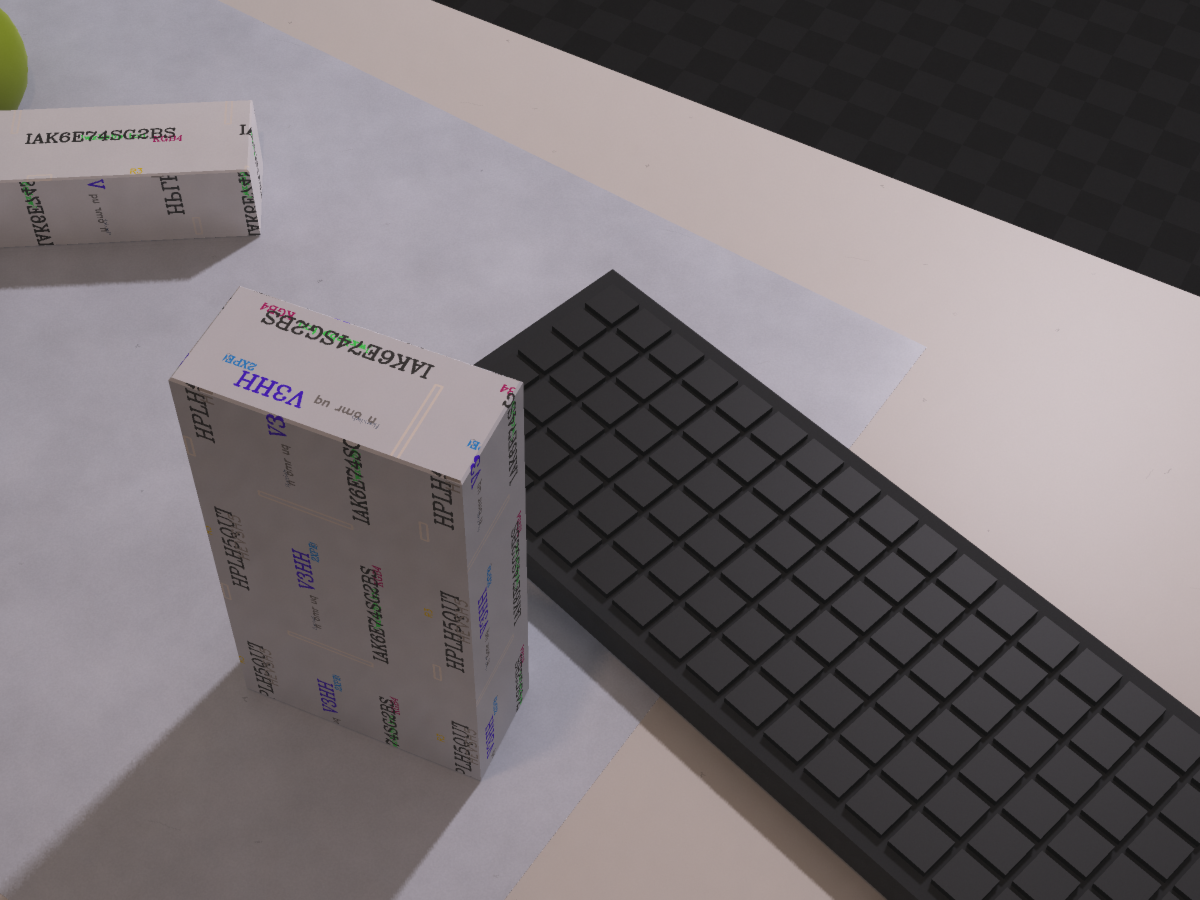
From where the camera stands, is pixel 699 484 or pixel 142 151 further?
pixel 142 151

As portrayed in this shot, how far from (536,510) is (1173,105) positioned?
1.59 meters

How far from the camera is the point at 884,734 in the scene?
63.6 centimetres

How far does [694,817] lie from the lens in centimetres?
63.4

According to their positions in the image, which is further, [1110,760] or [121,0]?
[121,0]

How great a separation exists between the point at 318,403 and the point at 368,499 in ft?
0.10

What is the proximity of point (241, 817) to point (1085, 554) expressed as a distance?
0.33 metres

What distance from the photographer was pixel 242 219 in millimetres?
795

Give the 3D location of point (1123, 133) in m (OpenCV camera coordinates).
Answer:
(0.588, -0.355, 2.040)

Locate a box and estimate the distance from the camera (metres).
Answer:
(363, 524), 0.541 metres

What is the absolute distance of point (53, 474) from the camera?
28.35 inches

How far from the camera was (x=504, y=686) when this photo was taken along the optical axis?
0.63 m

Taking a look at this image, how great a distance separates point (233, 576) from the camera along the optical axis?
1.969 feet

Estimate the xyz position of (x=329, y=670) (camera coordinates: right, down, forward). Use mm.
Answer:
(-93, 76, 623)

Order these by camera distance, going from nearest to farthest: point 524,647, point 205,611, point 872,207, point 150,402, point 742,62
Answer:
point 524,647 → point 205,611 → point 150,402 → point 872,207 → point 742,62

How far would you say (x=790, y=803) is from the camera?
62.9cm

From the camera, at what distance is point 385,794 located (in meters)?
0.64

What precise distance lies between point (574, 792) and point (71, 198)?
13.51 inches
